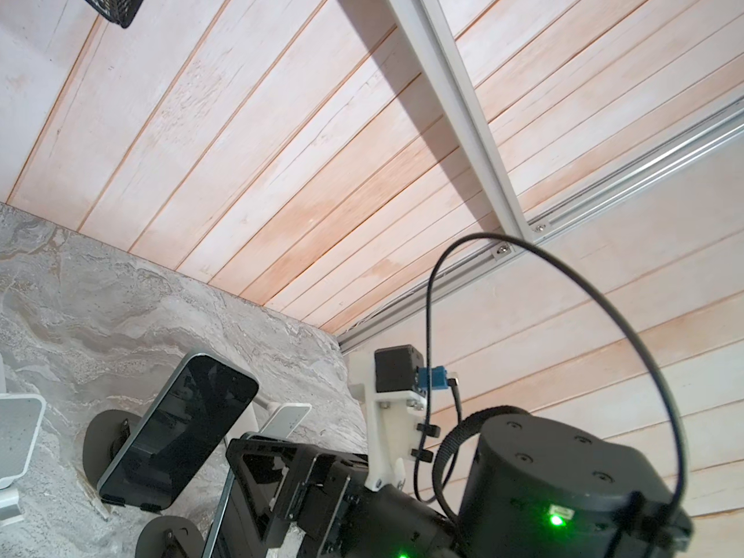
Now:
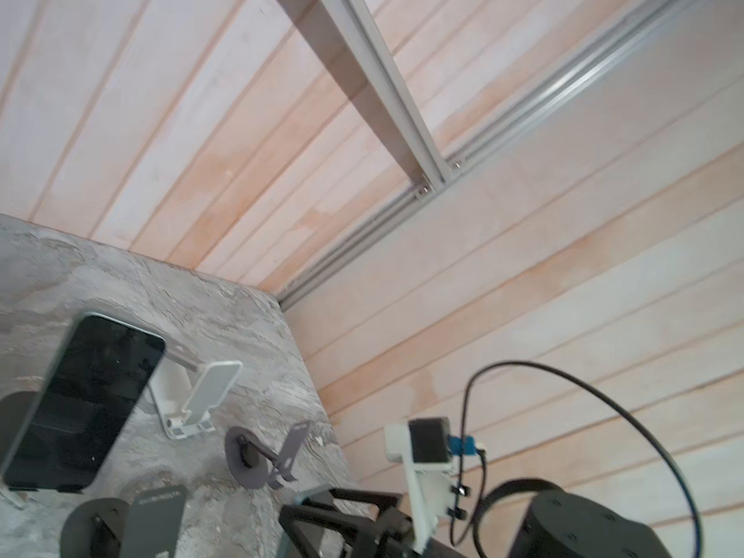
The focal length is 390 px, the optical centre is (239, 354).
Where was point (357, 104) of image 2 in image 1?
[445, 166]
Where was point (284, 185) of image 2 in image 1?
[361, 235]
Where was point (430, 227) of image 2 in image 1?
[505, 286]
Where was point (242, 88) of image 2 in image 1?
[337, 148]
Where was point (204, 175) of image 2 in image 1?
[288, 222]
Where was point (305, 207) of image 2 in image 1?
[378, 256]
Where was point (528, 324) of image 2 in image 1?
[610, 399]
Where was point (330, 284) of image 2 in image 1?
[393, 331]
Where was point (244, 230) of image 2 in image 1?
[316, 273]
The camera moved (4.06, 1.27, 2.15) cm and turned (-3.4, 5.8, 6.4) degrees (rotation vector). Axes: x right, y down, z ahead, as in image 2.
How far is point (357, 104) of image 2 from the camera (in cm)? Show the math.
In image 1: (445, 166)
Lens distortion: small, but non-square pixels can throw off triangulation
Depth by eye ~ 53.3 cm
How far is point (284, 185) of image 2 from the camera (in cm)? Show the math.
In image 1: (361, 235)
Lens distortion: small, but non-square pixels can throw off triangulation
Depth by eye ~ 61.1 cm
